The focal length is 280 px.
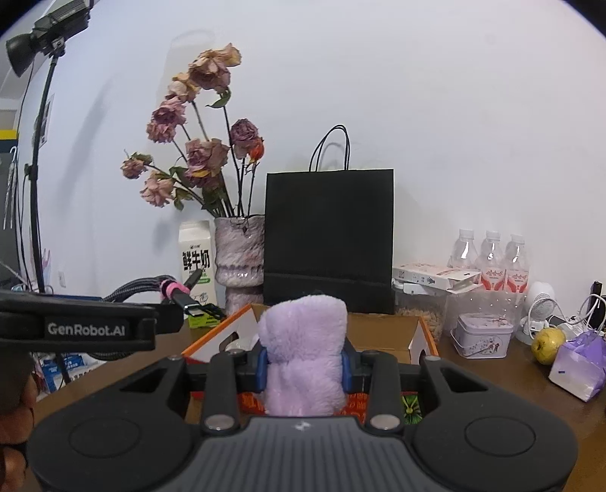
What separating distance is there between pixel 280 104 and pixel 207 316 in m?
0.53

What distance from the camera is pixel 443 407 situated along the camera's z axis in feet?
0.19

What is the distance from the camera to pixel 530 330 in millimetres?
452

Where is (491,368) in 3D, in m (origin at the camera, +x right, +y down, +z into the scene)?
(0.331, 0.167, 0.394)

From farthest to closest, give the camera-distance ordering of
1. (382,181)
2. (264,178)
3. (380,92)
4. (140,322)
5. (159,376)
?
(264,178) → (380,92) → (382,181) → (140,322) → (159,376)

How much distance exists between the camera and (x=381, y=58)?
0.49 meters

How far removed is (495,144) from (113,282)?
1312 millimetres

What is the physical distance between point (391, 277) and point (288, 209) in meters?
0.24

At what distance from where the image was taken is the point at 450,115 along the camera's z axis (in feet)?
1.56

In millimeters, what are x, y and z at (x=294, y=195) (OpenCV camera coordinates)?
(-18, -148, 525)

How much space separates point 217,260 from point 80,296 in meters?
0.99

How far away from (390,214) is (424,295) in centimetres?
16.0

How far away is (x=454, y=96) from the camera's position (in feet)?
1.51

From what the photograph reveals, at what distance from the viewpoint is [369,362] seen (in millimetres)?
103

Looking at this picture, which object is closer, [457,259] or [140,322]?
[140,322]

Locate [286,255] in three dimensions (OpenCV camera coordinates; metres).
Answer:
(-0.034, -0.035, 0.550)

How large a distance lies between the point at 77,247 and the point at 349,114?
1278 mm

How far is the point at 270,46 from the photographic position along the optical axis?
56.0cm

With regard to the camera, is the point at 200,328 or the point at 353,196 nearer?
the point at 353,196

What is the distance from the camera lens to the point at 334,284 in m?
0.53

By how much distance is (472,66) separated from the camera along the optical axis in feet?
1.38

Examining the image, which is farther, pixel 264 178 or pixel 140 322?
pixel 264 178

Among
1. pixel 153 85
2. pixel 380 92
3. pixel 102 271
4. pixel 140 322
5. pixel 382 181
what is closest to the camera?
pixel 140 322
